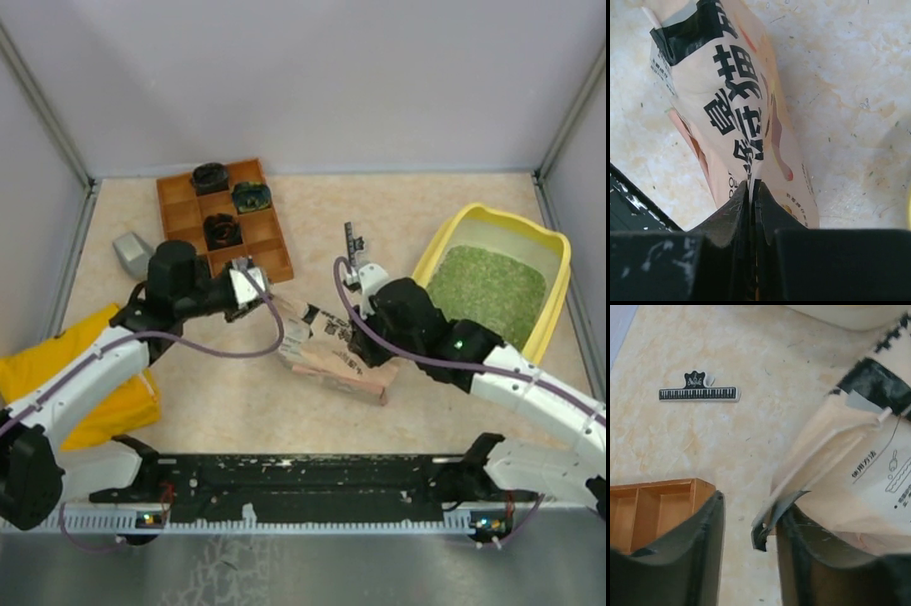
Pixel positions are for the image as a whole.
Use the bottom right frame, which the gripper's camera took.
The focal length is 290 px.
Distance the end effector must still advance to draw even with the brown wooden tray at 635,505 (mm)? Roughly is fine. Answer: 107 mm.
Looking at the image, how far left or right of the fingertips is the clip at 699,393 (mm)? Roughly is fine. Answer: Left 77 mm.
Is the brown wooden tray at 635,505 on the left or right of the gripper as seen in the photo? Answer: Left.
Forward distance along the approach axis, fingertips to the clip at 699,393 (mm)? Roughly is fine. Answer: 273 mm.
